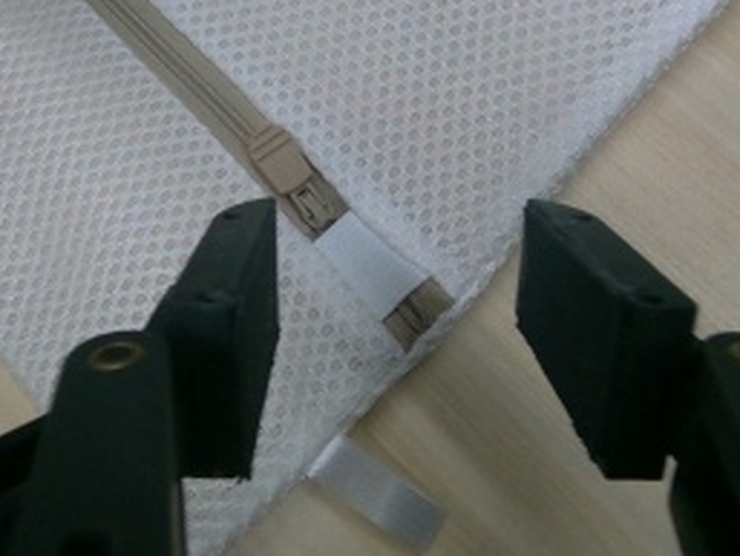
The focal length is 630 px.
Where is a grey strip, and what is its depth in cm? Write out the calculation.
Position in the image: (381, 502)
Edge pixels: (363, 516), (393, 471)
Apparent span = sqrt((393 - 363)**2 + (516 - 471)**2) = 54 px
Physical span ~ 1.2 cm
Distance = focal length * physical span / apparent span = 630 * 1.2 / 54 = 14.0 cm
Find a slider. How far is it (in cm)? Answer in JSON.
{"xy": [295, 171], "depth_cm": 15.4}
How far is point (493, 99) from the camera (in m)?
0.16
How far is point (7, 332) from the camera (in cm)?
15.3
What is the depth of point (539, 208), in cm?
9.7
